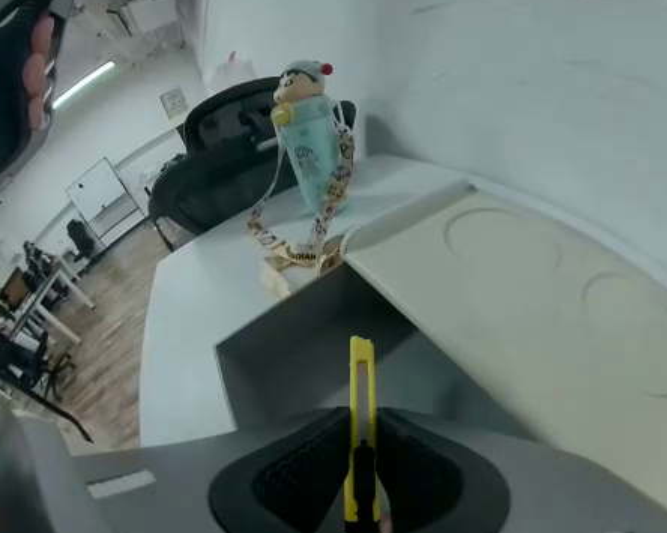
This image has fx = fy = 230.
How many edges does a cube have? A cube has 12 edges.
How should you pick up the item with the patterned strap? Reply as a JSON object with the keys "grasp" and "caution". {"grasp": "close around the middle of the body and lift it upright", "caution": "keep the strap from snagging and avoid pulling on the figure on top"}
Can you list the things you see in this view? I can see a yellow cutter-like tool in my gripper, an open grey box with a pale lid, a light blue bottle with a cartoon-figure top and a patterned strap, a white table, black chairs, and a whiteboard in the background.
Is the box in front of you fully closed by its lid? No, the lid is off to the side and the box is open.
is the cartoon-figure bottle located at (x=307, y=129) nearer to camera compared to the open grey box located at (x=287, y=343) no
